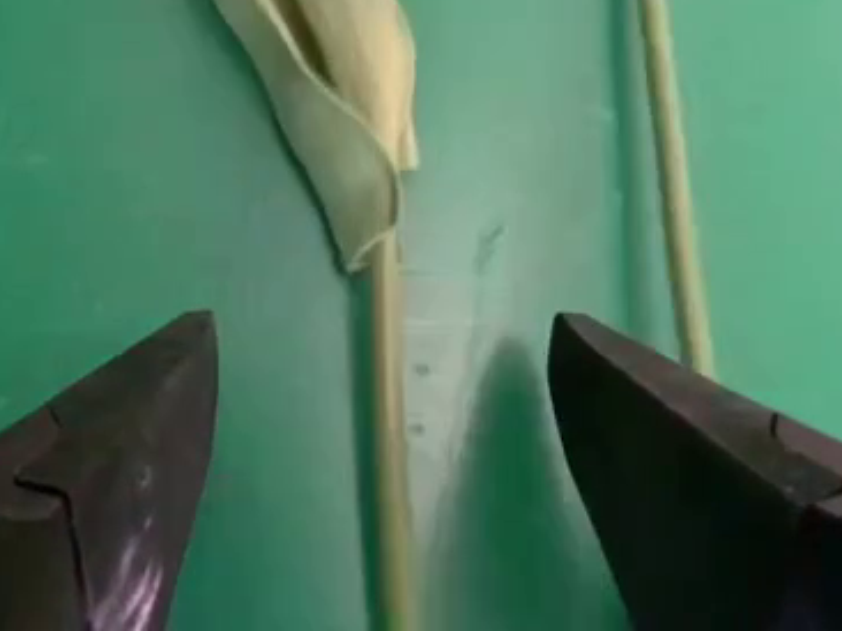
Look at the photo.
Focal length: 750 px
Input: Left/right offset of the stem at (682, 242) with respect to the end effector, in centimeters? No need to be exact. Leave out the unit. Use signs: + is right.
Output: 5
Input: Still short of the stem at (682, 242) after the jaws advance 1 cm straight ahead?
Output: Yes.
